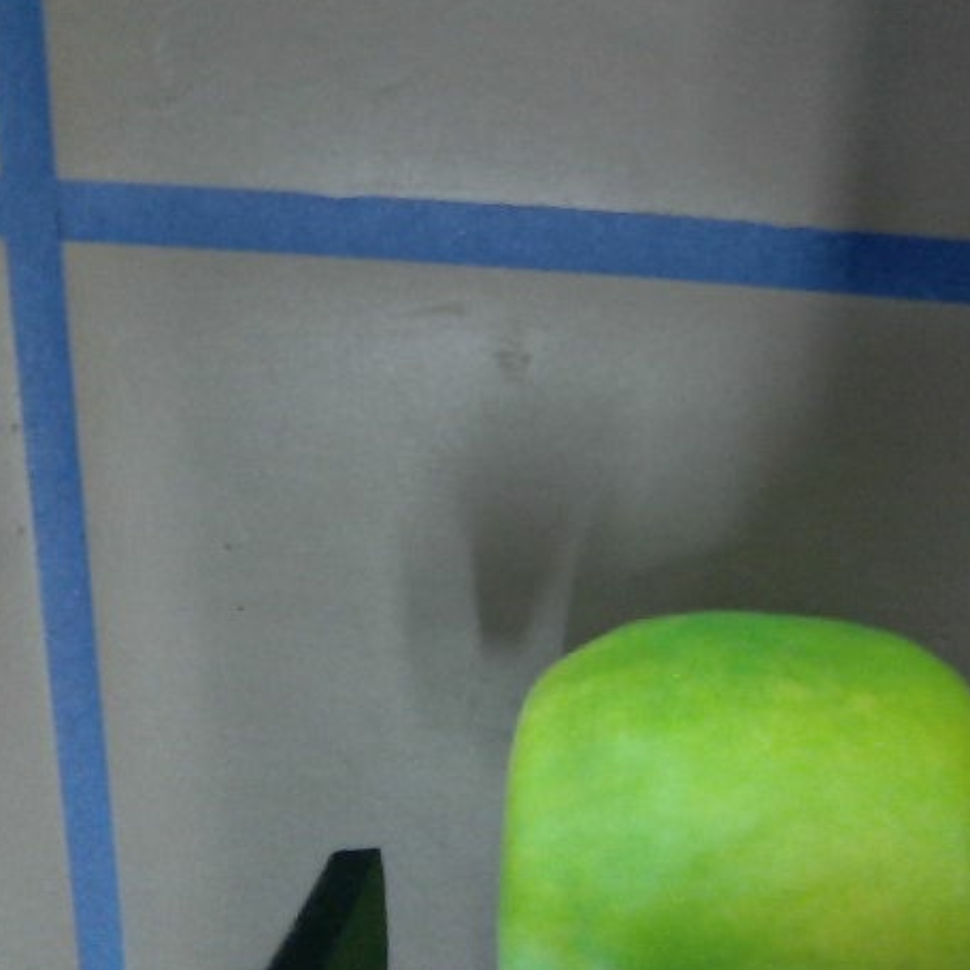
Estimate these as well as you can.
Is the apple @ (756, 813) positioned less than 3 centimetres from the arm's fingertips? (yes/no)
no

